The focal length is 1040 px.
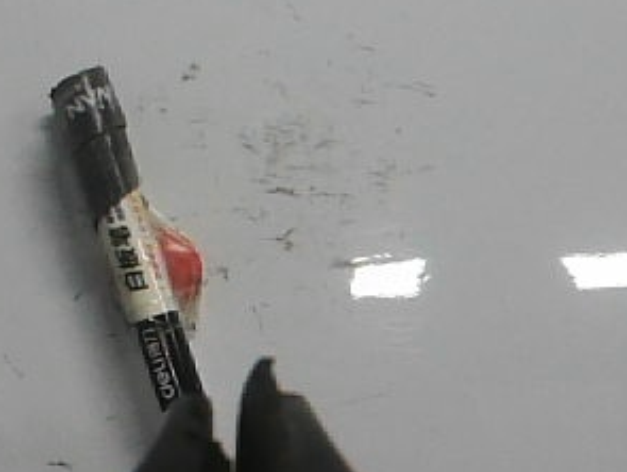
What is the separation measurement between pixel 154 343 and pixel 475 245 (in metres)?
0.113

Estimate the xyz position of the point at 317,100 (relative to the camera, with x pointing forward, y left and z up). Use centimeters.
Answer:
(34.9, -0.1, 4.5)

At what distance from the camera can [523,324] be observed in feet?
1.153

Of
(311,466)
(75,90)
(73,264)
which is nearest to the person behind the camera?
(311,466)

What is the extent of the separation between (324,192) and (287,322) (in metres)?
0.044

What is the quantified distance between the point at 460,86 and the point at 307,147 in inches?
2.19

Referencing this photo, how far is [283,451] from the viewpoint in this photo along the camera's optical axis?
10.2cm

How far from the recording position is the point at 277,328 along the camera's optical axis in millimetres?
340

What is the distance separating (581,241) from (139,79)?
157 millimetres

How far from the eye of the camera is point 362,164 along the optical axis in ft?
1.139

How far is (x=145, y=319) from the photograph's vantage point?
1.021ft

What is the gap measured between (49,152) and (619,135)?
7.47 inches

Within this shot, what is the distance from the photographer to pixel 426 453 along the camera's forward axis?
0.343 m

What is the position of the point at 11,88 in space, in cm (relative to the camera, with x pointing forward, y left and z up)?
(34.3, 10.1, 4.9)

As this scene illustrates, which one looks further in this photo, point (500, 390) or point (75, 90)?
point (500, 390)

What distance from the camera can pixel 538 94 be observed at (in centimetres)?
35.6

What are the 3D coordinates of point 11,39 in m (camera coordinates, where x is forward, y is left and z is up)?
(0.344, 0.101, 0.066)

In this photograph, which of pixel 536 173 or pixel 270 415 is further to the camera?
pixel 536 173

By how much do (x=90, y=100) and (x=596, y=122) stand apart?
0.549ft

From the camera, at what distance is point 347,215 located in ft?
1.132

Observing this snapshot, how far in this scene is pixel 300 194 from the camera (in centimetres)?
34.5

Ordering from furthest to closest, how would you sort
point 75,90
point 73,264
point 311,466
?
1. point 73,264
2. point 75,90
3. point 311,466
